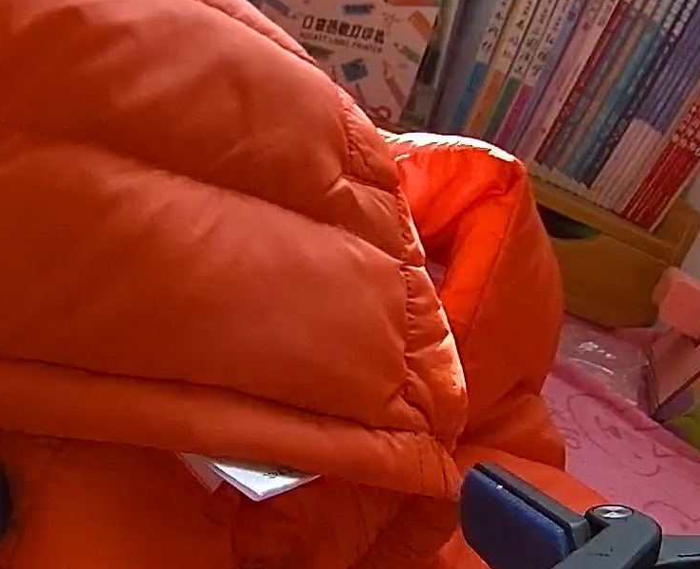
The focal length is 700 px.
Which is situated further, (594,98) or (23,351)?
(594,98)

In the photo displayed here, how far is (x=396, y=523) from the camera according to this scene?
0.626 feet

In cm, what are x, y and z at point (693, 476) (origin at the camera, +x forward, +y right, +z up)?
(38.7, 21.3, -11.3)

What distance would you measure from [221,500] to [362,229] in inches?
2.94

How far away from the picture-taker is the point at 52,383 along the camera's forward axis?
5.13 inches

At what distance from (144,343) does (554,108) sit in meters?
0.455

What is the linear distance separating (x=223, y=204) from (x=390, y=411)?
62 mm

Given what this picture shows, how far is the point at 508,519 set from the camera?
11.2cm

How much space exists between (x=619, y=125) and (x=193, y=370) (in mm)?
496

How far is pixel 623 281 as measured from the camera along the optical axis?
53.7cm

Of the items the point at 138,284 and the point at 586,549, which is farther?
the point at 138,284

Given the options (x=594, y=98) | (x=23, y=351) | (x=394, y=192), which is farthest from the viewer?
(x=594, y=98)

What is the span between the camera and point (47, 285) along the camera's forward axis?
129 millimetres

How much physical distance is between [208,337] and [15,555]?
0.062 metres

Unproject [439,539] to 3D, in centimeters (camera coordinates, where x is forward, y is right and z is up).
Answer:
(19.4, 2.7, -7.2)

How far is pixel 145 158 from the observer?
145 millimetres

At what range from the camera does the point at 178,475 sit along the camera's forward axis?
0.502 feet

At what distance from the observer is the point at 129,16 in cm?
14.8

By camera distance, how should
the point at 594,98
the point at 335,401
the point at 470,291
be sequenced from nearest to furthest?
the point at 335,401, the point at 470,291, the point at 594,98

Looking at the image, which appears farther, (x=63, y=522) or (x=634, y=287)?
(x=634, y=287)

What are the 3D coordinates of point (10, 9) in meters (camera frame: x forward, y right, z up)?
(0.131, -0.070, 0.059)

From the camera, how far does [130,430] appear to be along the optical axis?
13.3 cm

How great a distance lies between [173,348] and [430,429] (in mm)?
74
